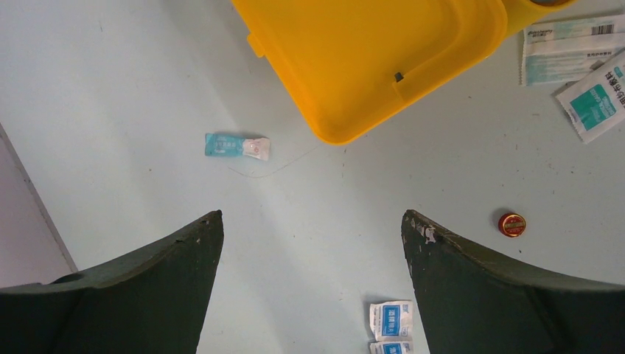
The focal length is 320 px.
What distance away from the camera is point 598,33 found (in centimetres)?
31.2

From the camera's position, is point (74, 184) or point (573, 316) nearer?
point (573, 316)

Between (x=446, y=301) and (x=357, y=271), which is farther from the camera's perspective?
(x=357, y=271)

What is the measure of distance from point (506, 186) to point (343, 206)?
0.175m

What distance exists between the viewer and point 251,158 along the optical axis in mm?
353

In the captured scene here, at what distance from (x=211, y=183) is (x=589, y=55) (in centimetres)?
41.5

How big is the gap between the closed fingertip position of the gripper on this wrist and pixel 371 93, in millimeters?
152

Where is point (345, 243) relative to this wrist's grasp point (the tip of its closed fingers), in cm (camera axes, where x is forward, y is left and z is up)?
(20.6, -3.6, -5.5)

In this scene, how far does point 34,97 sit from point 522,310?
491mm

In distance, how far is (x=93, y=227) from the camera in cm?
37.7

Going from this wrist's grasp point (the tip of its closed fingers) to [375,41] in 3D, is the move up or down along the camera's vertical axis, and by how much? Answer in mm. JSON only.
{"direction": "up", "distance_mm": 130}

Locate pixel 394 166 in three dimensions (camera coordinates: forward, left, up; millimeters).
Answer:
(342, -86, 12)

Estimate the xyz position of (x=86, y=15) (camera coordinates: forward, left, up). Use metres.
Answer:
(0.350, 0.254, 0.181)

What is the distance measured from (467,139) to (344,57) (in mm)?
164

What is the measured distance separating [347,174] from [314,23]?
0.155 meters

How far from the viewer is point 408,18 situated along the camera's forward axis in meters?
0.249

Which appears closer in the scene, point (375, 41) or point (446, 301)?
point (446, 301)

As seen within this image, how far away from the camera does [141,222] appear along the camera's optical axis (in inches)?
14.62

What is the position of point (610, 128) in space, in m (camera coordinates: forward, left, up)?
(0.321, -0.302, 0.050)

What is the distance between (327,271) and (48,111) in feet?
1.224

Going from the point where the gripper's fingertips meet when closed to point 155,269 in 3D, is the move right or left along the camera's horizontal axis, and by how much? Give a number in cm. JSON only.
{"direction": "left", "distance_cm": 4.2}

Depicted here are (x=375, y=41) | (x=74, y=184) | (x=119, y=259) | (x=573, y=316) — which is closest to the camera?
(x=573, y=316)

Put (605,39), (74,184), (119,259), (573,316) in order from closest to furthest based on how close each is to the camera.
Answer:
(573,316)
(119,259)
(605,39)
(74,184)

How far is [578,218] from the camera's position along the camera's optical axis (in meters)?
0.333

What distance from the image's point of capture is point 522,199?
336 millimetres

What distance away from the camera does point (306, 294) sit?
36.5 centimetres

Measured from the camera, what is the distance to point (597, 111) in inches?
12.56
